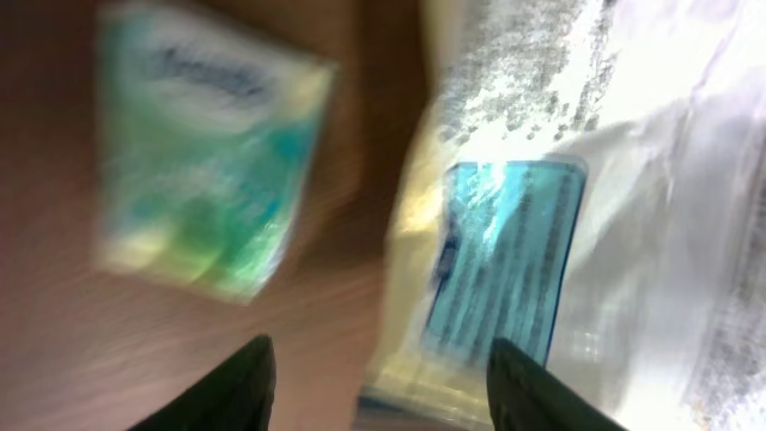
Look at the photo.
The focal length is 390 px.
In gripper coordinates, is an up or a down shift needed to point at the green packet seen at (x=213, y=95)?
Up
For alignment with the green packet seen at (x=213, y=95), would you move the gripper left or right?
Left
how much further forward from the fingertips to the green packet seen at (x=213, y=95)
33 millimeters
